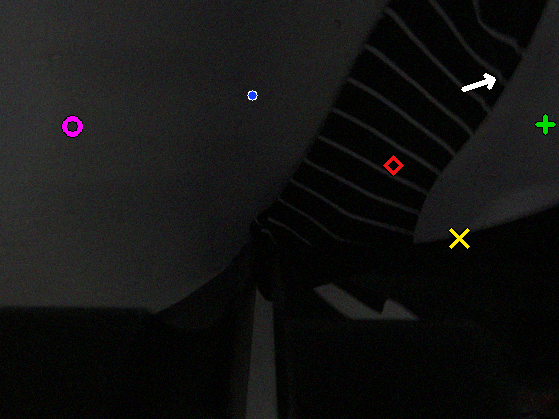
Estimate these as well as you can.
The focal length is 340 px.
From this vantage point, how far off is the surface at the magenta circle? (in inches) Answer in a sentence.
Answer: From the lens, the surface at the magenta circle is about 4.0 in away.
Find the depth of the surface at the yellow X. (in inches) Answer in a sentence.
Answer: Along the camera's viewing axis, the surface at the yellow X is 5.7 in out.
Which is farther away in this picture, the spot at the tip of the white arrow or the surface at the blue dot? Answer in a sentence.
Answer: In terms of distance to the camera, between the spot at the tip of the white arrow and the surface at the blue dot the larger belongs to the spot at the tip of the white arrow.
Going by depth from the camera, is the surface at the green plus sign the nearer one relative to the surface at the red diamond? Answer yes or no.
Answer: No
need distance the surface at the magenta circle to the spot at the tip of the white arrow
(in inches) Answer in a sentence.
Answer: Taking depth into account, the surface at the magenta circle and the spot at the tip of the white arrow are 6.9 in apart.
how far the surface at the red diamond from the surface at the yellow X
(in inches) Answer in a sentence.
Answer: The surface at the red diamond and the surface at the yellow X are 1.7 in apart.
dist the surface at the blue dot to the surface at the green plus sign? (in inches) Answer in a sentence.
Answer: The real-world distance between the surface at the blue dot and the surface at the green plus sign is approximately 7.0 in.
